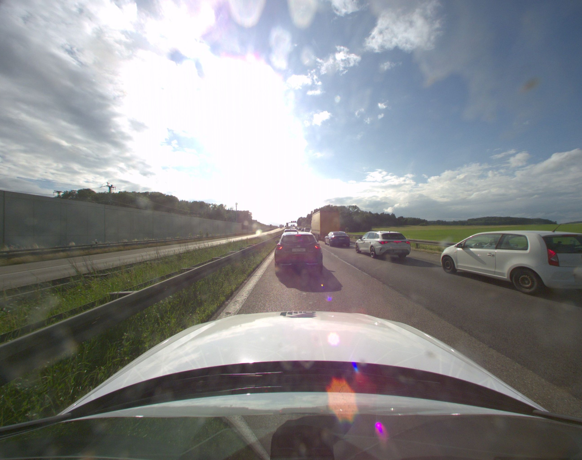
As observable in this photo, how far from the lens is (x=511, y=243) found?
5.60 metres

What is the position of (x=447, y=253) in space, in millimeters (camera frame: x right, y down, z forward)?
(5237, 823, 7476)

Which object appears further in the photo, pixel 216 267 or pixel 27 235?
pixel 27 235

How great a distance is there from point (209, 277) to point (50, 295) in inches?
108

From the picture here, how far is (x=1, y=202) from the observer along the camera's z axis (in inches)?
738

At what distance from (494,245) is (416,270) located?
7.92ft

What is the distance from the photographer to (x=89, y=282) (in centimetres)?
432

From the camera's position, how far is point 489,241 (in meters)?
6.72

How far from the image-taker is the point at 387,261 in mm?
10272

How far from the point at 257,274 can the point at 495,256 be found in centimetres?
694

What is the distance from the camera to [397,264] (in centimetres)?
940

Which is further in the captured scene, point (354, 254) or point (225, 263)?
point (354, 254)

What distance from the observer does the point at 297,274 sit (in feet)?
24.4

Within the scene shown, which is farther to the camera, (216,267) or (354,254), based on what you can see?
(354,254)

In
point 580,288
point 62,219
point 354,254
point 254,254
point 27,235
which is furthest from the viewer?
point 62,219

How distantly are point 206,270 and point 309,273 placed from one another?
11.4 feet

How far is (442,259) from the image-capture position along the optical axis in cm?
777

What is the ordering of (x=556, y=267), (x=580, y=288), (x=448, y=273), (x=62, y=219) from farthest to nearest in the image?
(x=62, y=219), (x=448, y=273), (x=580, y=288), (x=556, y=267)

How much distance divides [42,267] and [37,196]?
589 inches

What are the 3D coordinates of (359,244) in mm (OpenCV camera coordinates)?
(4106, 995, 13842)

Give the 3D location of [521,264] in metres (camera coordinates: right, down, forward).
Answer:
(5.33, 0.84, 5.13)

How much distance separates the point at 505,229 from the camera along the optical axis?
19.5 feet

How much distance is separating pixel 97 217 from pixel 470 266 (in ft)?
123
